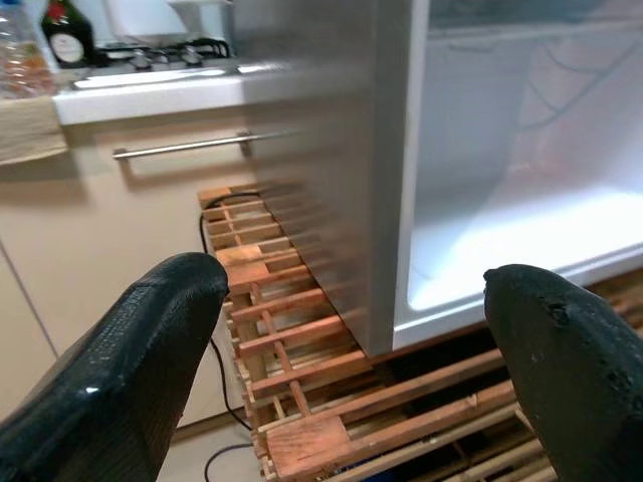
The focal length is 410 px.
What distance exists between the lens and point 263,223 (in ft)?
1.84

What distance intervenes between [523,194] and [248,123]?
0.38 metres

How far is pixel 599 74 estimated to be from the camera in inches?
18.22

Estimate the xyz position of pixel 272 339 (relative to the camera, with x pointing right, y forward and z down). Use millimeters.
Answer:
(-39, 344, 87)

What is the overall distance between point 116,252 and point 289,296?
0.40 m

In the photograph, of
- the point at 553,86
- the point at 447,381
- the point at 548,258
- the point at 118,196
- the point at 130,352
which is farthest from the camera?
the point at 118,196

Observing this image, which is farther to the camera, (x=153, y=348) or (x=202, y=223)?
(x=202, y=223)

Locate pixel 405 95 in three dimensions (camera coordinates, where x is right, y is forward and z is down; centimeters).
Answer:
(4.6, 21.6, -7.5)

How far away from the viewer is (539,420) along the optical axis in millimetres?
81

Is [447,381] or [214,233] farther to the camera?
[214,233]

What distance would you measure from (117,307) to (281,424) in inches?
9.86

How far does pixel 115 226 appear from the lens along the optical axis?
632 millimetres

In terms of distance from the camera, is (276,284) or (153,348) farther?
(276,284)

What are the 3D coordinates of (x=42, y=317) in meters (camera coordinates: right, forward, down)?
(-0.451, 0.665, 0.132)

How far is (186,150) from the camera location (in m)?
0.61

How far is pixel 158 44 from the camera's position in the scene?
85.1 cm

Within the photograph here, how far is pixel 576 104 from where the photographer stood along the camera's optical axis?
49.8 centimetres

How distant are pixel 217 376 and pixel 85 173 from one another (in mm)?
461

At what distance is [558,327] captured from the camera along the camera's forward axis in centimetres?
7.2

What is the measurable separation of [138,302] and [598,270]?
0.41 meters

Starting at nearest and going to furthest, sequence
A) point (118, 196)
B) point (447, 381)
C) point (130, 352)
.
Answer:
point (130, 352) < point (447, 381) < point (118, 196)

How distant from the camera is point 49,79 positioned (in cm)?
54.2

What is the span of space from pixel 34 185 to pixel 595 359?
2.232 feet
